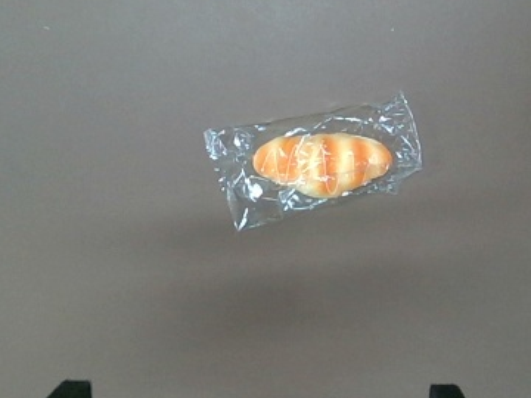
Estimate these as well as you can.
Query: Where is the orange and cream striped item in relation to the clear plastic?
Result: The striped item is inside the clear plastic wrapper.
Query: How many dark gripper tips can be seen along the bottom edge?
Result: Two tips
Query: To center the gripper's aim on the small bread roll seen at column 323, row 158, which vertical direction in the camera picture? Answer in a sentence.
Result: In this camera frame, the fingers aim at the small bread roll seen at column 323, row 158 once they move up.
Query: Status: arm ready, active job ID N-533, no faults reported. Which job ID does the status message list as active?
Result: The active job ID is N-533.
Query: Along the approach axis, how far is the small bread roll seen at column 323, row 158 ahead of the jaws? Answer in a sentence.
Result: The along-axis distance from the fingertips to the small bread roll seen at column 323, row 158 works out to 37.9 centimeters.
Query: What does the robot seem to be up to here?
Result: It seems to be hovering over a surface with its gripper open, perhaps about to pick something up.
